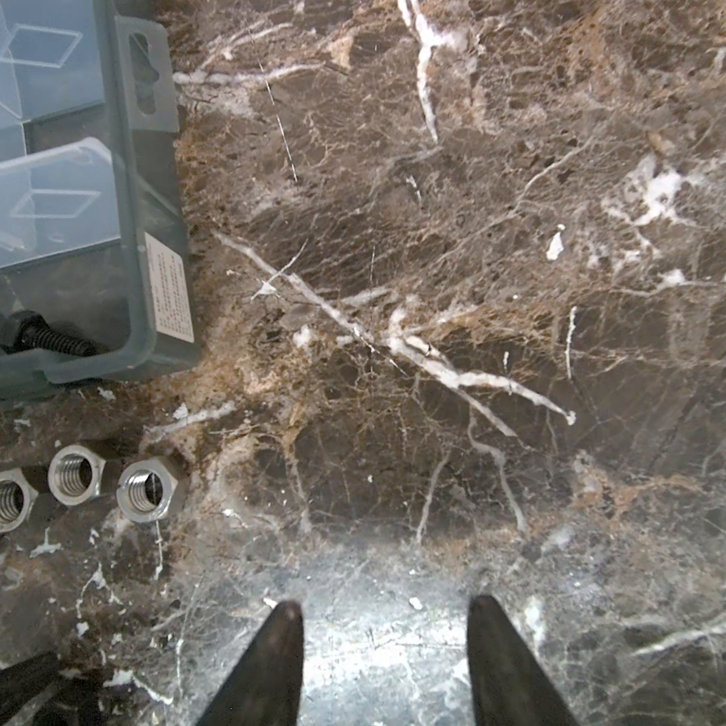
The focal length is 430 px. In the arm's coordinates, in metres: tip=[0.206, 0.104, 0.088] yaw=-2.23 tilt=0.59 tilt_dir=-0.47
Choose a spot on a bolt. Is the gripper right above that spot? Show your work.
Bolt: at (25, 331)
Going straight down, the gripper lands at: (407, 534)
Gap right in the picture ≈ -0.158 m
Gap up in the picture ≈ 0.079 m
Picture right, in the arm's axes = (cos(yaw), sin(yaw)) = (cos(-2.23), sin(-2.23)) = (-0.612, -0.790)
Picture up, in the arm's axes = (-sin(yaw), cos(yaw)) = (0.790, -0.612)
Move = gap right · picture right + gap up · picture up = -0.158 · (-0.612, -0.790) + 0.079 · (0.790, -0.612) = (0.159, 0.076) m
Goal = tip + move = (0.206, 0.104) + (0.159, 0.076) = (0.365, 0.180) m
Distance to move = √(0.159² + 0.076²) = 0.176 m
Lined up (within 0.02 m)? 0.176 ≥ 0.02, so no
